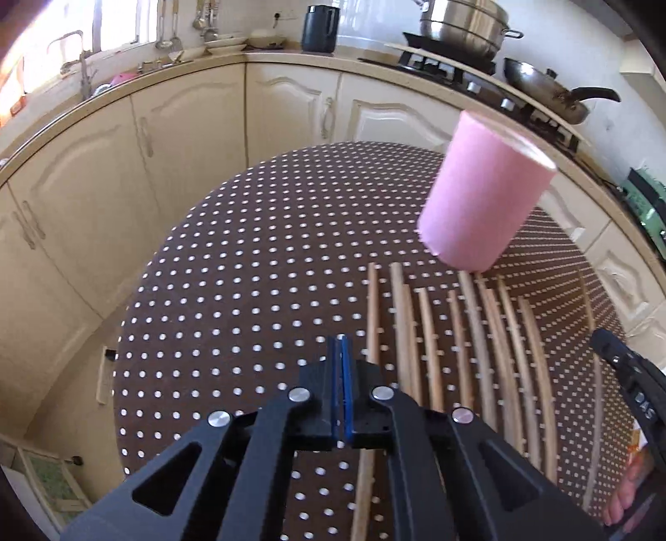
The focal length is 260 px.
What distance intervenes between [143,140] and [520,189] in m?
0.877

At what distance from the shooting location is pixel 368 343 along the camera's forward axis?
146 mm

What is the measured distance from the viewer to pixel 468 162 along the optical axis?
0.141 metres

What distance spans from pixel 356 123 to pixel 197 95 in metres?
0.532

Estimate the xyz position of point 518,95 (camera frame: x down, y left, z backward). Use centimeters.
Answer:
(-47.7, -47.5, -40.6)

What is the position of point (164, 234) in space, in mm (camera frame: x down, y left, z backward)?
(-168, 651, -810)

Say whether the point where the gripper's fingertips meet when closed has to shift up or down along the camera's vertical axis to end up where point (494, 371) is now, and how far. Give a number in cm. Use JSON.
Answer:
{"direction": "down", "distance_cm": 2.9}

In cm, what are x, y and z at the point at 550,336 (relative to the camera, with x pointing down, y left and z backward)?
(5.2, -19.4, -16.6)

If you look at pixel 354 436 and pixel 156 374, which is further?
pixel 156 374

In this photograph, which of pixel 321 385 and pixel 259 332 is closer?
pixel 321 385

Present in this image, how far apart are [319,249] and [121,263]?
0.896 meters

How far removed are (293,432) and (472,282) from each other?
18.1cm

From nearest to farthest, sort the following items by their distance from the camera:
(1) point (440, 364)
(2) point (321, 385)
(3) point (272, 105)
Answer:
(2) point (321, 385) → (1) point (440, 364) → (3) point (272, 105)

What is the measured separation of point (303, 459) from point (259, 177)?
0.234 metres

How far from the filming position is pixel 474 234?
167 millimetres

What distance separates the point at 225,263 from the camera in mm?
166

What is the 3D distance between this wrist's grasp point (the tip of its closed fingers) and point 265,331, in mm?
42

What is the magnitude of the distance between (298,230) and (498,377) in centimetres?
18.2

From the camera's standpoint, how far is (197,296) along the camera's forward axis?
0.147m

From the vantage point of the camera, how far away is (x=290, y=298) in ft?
0.515

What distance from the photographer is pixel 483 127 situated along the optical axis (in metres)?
0.119

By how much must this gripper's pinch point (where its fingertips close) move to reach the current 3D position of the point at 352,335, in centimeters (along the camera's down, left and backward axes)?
(-0.1, -1.0, -1.7)

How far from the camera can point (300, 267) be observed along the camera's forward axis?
173 millimetres

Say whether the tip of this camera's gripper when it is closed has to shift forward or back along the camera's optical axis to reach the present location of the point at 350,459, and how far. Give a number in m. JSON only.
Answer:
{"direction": "back", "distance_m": 0.025}

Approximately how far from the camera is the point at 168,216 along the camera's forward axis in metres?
0.783

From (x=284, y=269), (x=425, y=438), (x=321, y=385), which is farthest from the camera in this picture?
(x=284, y=269)

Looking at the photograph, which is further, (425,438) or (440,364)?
(440,364)
